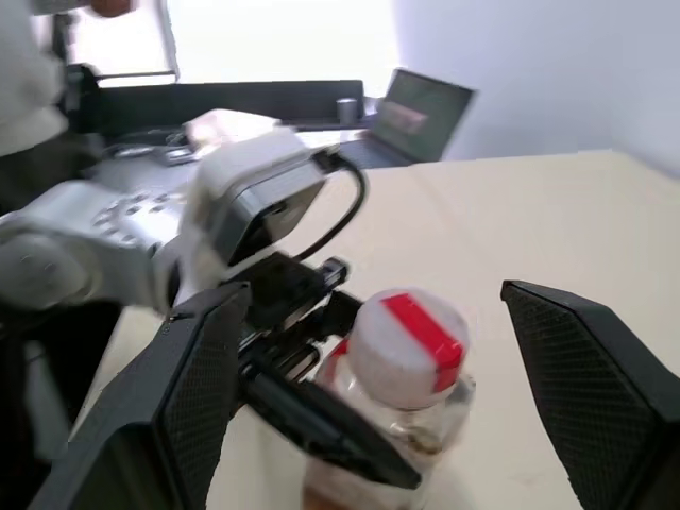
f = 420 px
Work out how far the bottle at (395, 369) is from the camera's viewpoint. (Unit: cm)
about 12.4 centimeters
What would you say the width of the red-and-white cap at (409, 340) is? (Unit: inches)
about 1.4 inches
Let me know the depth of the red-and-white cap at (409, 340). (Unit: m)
about 0.128 meters
